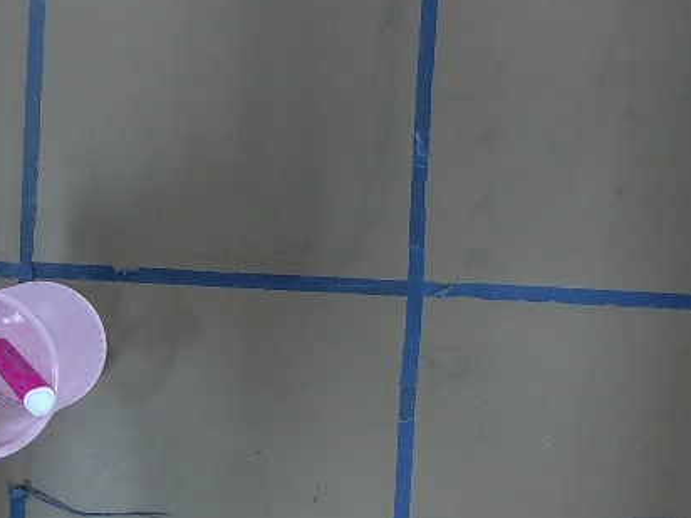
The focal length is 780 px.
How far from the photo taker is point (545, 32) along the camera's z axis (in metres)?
0.488

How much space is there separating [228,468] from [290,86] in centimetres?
24.7

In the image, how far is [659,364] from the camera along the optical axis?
1.639 feet

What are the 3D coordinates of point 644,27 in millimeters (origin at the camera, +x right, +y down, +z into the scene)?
(186, -144, 489)

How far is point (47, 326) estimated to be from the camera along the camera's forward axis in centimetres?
40.7

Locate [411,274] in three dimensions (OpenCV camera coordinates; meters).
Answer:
(0.042, 0.010, 0.495)

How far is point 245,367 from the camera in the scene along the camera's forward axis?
0.496 m

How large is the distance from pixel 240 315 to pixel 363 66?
0.574 feet

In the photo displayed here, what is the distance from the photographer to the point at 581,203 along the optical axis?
49.4cm

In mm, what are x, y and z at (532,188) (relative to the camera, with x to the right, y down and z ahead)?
(117, -44, 493)

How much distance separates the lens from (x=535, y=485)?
50.3 centimetres

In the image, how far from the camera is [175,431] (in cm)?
49.8

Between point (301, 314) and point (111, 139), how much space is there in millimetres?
162

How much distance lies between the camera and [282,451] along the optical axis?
0.499 m

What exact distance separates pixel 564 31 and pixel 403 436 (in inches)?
10.80

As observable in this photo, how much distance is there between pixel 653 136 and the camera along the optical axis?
19.38 inches

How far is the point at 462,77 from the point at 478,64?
1.3 centimetres

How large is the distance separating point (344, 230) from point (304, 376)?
0.317 ft
